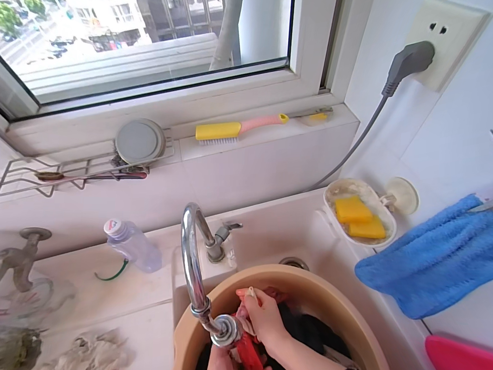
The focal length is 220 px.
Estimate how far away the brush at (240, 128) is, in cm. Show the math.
Opposite edges: (195, 134), (288, 121)
True span across the line of sight: about 18.5 cm
Span in pixels = sqrt((288 - 195)^2 + (134 - 121)^2) = 94 px
Depth = focal length * true span / span in pixels = 220 * 18.5 / 94 = 43.3 cm
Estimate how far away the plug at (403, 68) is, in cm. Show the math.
Opposite edges: (381, 92), (434, 50)
True span across the line of sight: about 9.3 cm
Span in pixels = sqrt((434 - 381)^2 + (92 - 50)^2) = 68 px
Depth = focal length * true span / span in pixels = 220 * 9.3 / 68 = 30.1 cm
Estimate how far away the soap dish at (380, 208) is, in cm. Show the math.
Opposite edges: (324, 203), (419, 203)
True span across the line of sight: about 17.1 cm
Span in pixels = 419 - 324 = 95 px
Depth = focal length * true span / span in pixels = 220 * 17.1 / 95 = 39.6 cm
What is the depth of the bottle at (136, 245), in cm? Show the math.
Opposite edges: (106, 221), (161, 268)
True span across the line of sight: about 15.1 cm
Span in pixels = sqrt((161 - 106)^2 + (268 - 221)^2) = 72 px
Depth = focal length * true span / span in pixels = 220 * 15.1 / 72 = 46.1 cm
